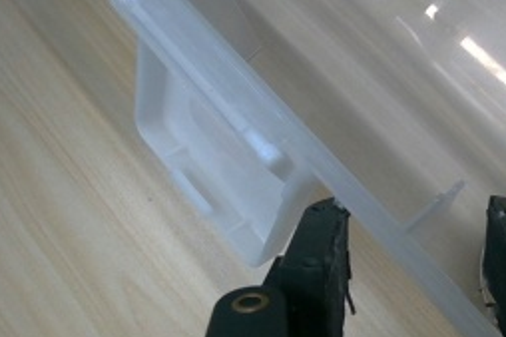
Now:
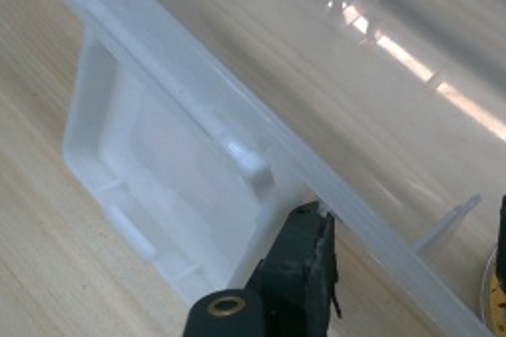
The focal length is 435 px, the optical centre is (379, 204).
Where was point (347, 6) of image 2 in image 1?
out of view
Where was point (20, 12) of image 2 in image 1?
out of view
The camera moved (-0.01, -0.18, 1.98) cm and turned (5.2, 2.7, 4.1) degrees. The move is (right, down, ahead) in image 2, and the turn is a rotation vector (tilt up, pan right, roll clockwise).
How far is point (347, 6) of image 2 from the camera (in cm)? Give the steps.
In image 1: out of view, so can't triangulate
Estimated depth ≈ 20.6 cm
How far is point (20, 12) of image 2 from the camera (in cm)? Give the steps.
In image 1: out of view, so can't triangulate
Estimated depth ≈ 21.0 cm
